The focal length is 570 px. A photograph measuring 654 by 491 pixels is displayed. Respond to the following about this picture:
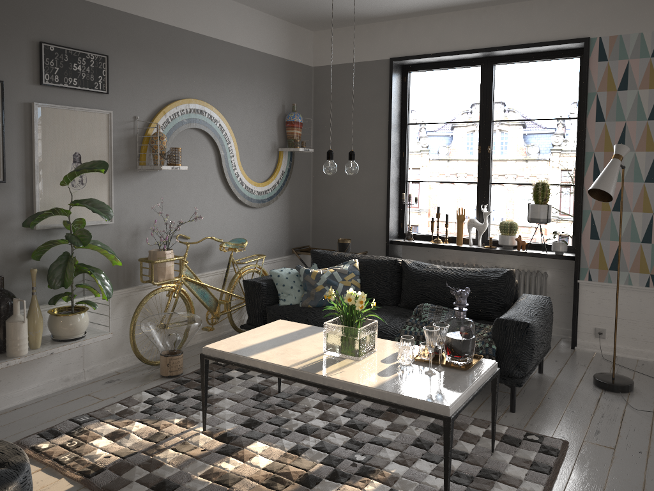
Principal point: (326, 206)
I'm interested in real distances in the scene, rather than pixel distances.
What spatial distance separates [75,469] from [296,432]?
3.74ft

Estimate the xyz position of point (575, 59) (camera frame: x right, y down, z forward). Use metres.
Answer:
(14.58, -8.61, 33.11)

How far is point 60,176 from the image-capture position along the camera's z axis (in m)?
3.72

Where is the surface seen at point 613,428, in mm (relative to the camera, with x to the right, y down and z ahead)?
(1690, 1307, 3333)

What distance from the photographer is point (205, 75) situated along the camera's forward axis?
482cm

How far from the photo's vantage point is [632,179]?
180 inches

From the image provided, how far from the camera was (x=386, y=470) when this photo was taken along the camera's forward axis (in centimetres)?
279

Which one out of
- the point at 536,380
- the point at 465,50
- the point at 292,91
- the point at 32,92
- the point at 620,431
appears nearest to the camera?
the point at 620,431

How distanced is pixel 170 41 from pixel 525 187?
33.4m

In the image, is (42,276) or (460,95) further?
(460,95)

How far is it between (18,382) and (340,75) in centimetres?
407

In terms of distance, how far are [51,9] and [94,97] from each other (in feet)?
1.98

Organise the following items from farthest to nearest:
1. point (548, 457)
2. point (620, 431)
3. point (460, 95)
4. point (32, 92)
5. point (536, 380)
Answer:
point (460, 95) > point (536, 380) > point (32, 92) > point (620, 431) > point (548, 457)

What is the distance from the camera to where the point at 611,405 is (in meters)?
3.68

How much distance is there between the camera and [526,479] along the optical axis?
108 inches

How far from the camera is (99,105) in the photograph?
3969mm

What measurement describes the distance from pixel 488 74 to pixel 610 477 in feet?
12.0

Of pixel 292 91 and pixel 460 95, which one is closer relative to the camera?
pixel 292 91

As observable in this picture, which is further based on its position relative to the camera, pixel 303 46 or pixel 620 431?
pixel 303 46

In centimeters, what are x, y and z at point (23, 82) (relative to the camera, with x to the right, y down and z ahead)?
(-188, -77, 351)

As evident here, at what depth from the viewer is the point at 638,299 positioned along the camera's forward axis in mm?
4587

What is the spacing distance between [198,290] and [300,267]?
845mm

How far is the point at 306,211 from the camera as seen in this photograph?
244 inches
